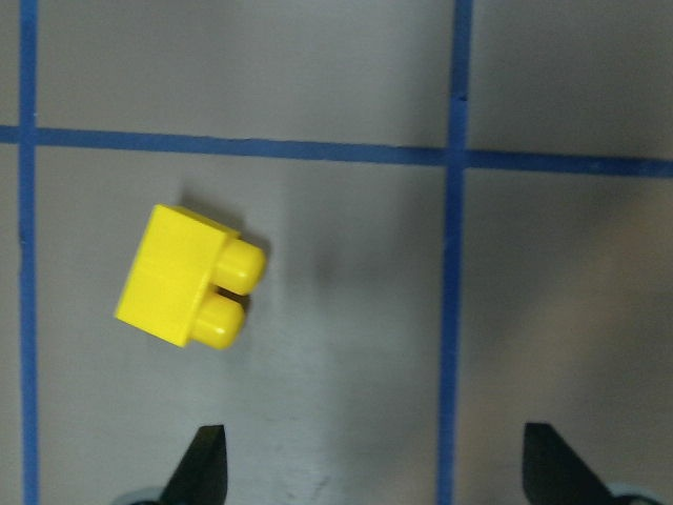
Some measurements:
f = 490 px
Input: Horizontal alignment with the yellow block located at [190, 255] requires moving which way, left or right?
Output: left
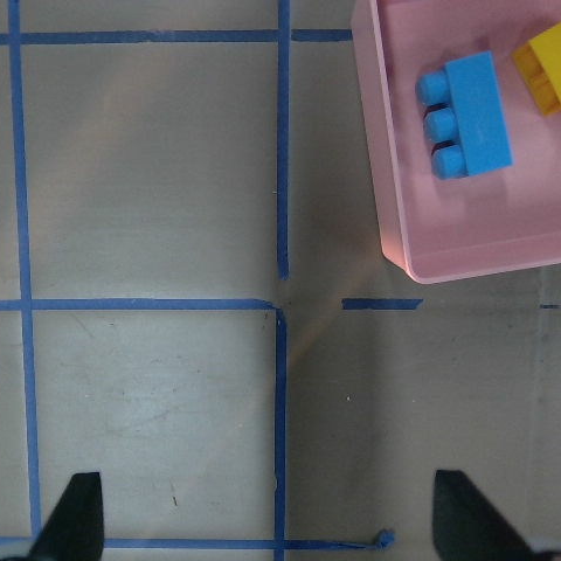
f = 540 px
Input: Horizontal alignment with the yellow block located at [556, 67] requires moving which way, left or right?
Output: right
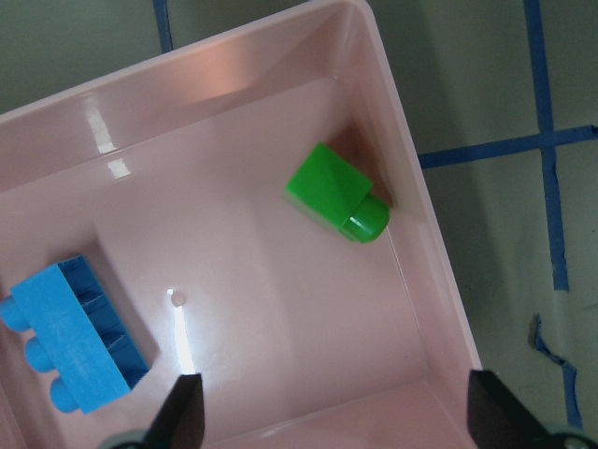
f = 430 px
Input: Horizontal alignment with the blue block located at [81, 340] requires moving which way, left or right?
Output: left
